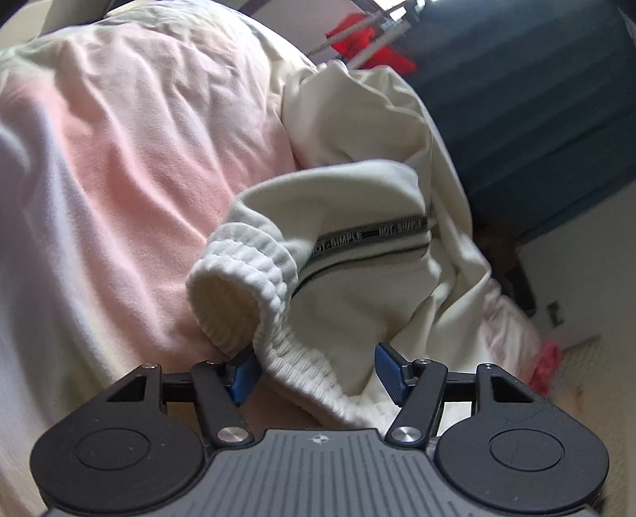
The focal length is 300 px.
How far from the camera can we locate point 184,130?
0.605 feet

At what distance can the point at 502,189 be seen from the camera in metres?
1.657

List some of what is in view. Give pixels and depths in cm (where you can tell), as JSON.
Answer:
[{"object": "pink bedcover", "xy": [131, 191], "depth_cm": 14.1}, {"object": "cream garment", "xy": [357, 278]}, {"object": "ribbed white hem", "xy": [278, 350]}]

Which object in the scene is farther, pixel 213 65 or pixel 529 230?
pixel 529 230

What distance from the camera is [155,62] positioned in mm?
173

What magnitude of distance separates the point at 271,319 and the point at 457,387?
74mm

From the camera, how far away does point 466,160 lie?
1.574m

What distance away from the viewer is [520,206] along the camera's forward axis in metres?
1.721

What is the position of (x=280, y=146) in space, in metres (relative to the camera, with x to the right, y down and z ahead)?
(-0.040, -0.138, 0.287)

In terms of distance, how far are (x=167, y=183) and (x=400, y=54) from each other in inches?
47.40

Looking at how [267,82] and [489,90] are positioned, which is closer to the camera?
[267,82]

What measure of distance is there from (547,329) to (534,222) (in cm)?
80.7

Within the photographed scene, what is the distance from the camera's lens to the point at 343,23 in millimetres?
896

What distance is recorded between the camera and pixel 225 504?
0.131 feet

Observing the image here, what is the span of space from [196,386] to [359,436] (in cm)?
5.1

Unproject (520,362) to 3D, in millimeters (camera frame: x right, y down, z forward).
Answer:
(640, 266, 759)

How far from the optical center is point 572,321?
138.8 cm

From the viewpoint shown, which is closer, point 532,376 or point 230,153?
point 230,153
